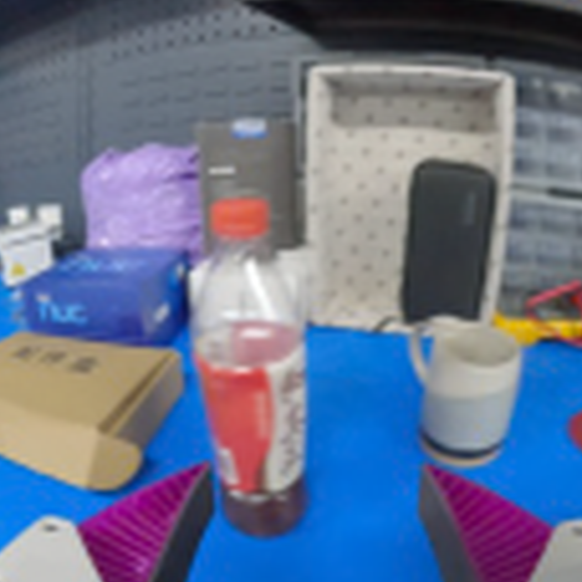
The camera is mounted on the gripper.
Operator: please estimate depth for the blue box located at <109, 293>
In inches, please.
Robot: 19.5 inches.
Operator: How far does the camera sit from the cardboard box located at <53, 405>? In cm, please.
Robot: 33.2 centimeters.
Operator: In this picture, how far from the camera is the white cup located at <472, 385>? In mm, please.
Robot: 316 millimeters.
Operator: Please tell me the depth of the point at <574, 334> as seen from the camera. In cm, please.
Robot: 51.0 centimeters.
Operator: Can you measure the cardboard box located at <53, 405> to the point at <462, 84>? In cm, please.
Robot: 56.5 centimeters.
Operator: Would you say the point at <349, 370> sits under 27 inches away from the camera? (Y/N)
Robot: Y.
